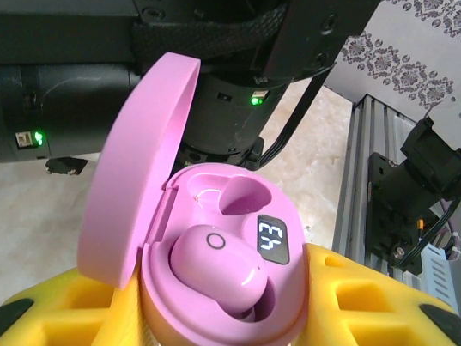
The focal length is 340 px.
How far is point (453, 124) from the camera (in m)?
0.343
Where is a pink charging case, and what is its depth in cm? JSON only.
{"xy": [139, 209], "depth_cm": 6.0}
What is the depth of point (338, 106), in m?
0.618
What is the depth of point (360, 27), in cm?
10.8
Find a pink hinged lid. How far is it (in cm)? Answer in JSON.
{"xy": [141, 146], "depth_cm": 6.1}
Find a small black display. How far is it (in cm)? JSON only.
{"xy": [273, 247], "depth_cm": 8.2}
